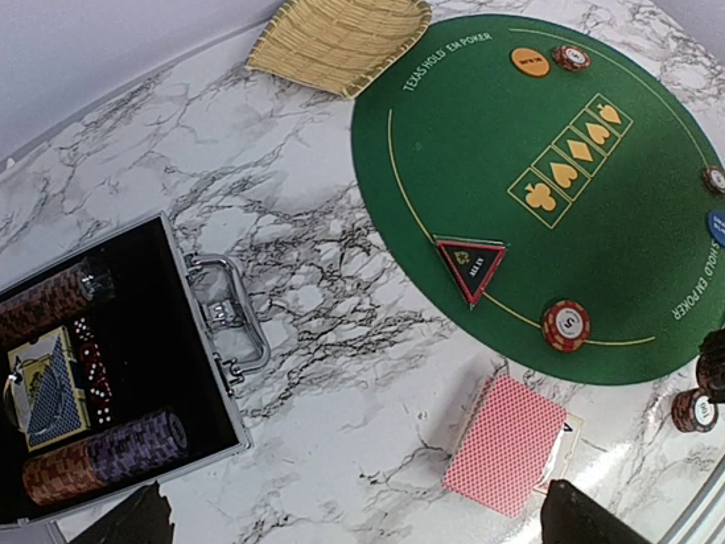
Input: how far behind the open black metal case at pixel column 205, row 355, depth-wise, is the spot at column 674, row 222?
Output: Approximately 10.0 cm.
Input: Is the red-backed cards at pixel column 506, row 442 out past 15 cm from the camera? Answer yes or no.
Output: Yes.
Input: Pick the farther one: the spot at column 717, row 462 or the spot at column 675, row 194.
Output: The spot at column 675, row 194.
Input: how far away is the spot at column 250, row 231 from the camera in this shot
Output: Approximately 37.7 cm.
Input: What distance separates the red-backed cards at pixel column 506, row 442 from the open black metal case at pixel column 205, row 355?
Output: Approximately 22.4 cm.
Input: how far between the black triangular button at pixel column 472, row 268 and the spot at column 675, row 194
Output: Approximately 28.6 cm.
